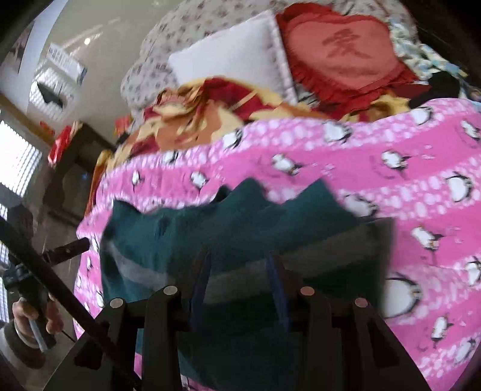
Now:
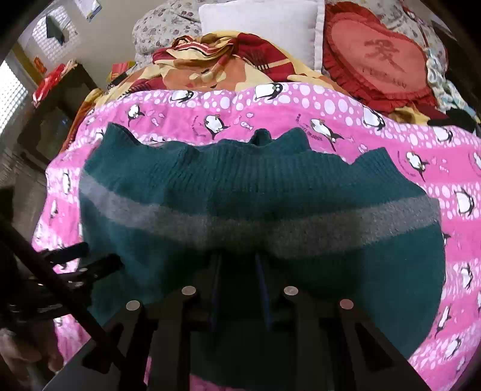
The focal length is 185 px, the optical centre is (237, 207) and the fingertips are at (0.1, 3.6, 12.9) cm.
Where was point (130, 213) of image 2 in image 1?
[134, 272]
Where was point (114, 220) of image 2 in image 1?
[125, 276]
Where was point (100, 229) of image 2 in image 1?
[119, 283]
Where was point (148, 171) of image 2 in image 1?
[143, 240]
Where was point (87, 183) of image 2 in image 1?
[109, 248]
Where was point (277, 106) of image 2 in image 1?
[242, 153]
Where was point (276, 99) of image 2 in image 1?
[239, 146]
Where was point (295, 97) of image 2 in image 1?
[255, 139]
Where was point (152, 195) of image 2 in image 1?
[146, 259]
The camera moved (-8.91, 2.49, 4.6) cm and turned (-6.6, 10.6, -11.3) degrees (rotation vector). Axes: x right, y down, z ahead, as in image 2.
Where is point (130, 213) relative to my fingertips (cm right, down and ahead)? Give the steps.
In image 1: (134, 272)
Lens distortion: too large to triangulate
Depth by eye ≈ 13.9 cm
Right of the camera ≈ -9.1 cm
Down from the camera ≈ 0.5 cm
From the fingertips = (right, down, depth) - fingertips = (-9.1, 0.5, 13.9) - (0.1, 3.6, 12.9) = (-9.2, -3.1, 1.0) cm
Would closing now pinch that exact spot? no
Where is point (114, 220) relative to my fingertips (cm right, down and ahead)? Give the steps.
In image 1: (125, 276)
Lens distortion: too large to triangulate
Depth by eye ≈ 14.3 cm
Right of the camera ≈ -11.3 cm
Down from the camera ≈ 1.2 cm
From the fingertips = (right, down, depth) - fingertips = (-11.3, 1.2, 14.3) - (0.1, 3.6, 12.9) = (-11.4, -2.4, 1.4) cm
Would closing now pinch that exact spot? no
